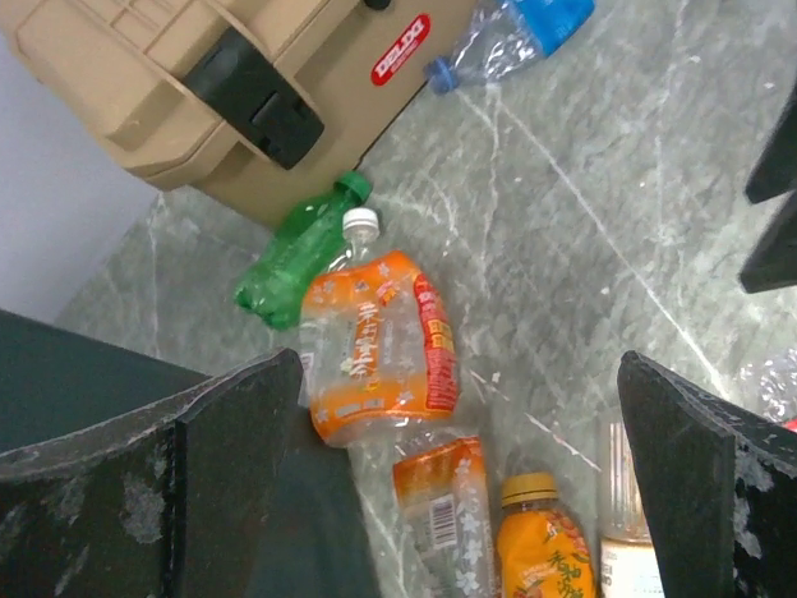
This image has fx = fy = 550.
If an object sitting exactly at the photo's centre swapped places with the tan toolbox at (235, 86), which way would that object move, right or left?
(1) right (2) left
2
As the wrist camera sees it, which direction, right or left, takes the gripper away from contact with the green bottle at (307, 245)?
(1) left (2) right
2
